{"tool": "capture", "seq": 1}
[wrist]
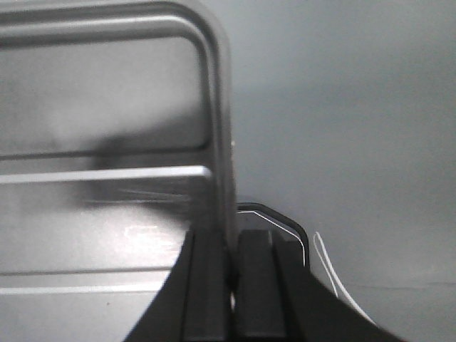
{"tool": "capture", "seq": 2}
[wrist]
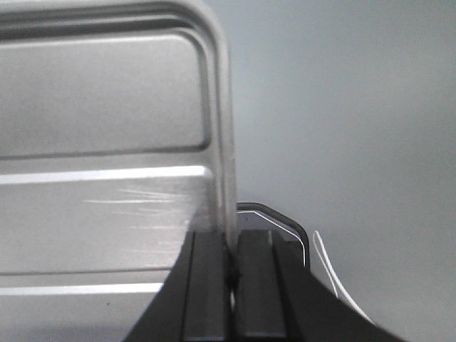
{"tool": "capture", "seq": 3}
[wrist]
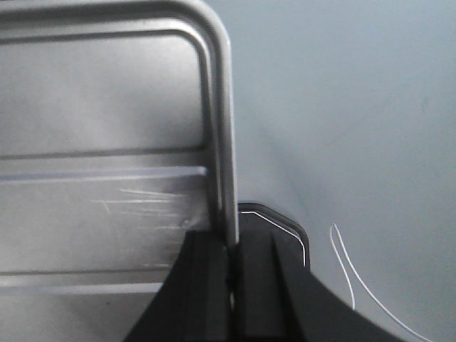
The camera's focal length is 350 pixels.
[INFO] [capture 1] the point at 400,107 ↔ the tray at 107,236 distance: 100 cm
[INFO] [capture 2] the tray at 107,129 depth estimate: 12 cm
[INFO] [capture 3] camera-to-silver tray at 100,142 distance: 12 cm
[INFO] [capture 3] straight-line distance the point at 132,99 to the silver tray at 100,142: 2 cm
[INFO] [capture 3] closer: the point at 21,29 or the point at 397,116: the point at 21,29
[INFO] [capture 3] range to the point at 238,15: 94 cm
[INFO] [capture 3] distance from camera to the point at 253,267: 9 cm
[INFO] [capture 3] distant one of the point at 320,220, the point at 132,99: the point at 320,220
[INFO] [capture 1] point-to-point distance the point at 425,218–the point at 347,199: 24 cm
